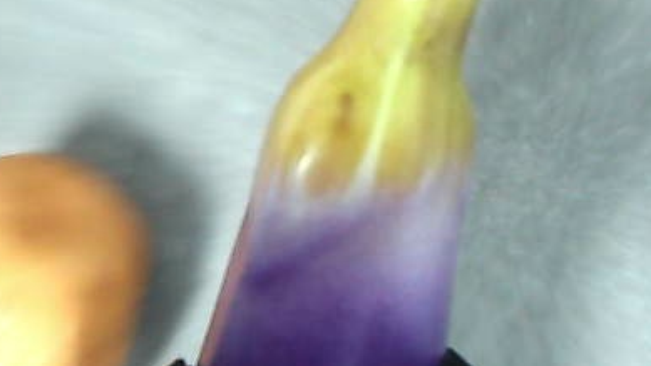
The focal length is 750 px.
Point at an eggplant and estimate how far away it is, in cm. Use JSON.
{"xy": [323, 348], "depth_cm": 9.6}
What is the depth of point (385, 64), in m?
0.103
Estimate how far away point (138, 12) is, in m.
0.189
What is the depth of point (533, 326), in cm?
18.1
